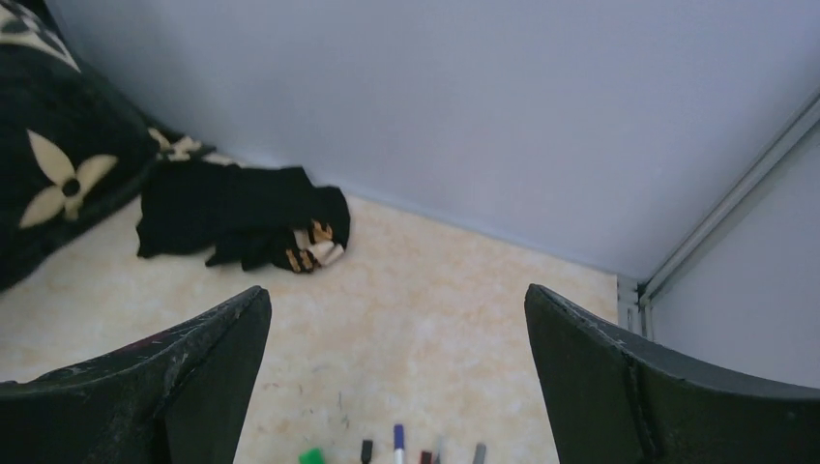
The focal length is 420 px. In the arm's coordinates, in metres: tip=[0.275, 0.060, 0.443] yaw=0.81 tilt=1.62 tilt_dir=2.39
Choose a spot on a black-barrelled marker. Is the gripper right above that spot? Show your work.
Black-barrelled marker: pixel (368, 442)
Going straight down, the gripper lands: below the picture
Error right in the picture ≈ 0.005 m
Error up in the picture ≈ 0.077 m
Picture right, in the arm's axes = (cos(yaw), sin(yaw)) = (cos(0.81), sin(0.81)) = (0.689, 0.724)
Picture up, in the arm's axes = (-sin(yaw), cos(yaw)) = (-0.724, 0.689)
Move = error right · picture right + error up · picture up = 0.005 · (0.689, 0.724) + 0.077 · (-0.724, 0.689) = (-0.052, 0.057) m
Goal = tip + move = (0.275, 0.060) + (-0.052, 0.057) = (0.223, 0.117) m
Distance to move = √((-0.052)² + 0.057²) = 0.077 m
Lined up (within 0.02 m)? 0.077 ≥ 0.02, so no
